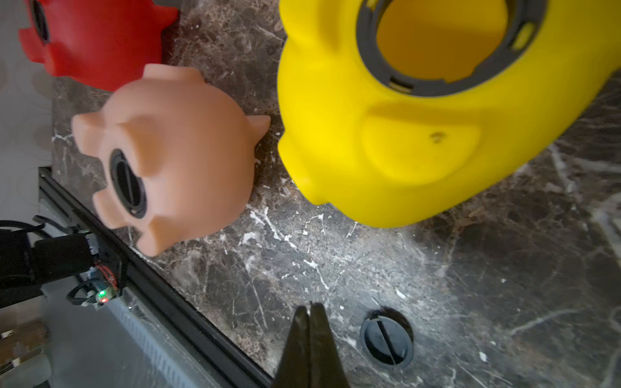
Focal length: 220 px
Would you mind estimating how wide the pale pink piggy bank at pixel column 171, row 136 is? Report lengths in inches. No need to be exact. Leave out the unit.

5

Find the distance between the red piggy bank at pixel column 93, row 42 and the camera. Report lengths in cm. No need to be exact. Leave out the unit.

19

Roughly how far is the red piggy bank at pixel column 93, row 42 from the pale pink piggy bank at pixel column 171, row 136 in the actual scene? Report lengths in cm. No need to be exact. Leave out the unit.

17

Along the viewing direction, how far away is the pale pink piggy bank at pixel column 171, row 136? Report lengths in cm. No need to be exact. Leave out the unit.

12

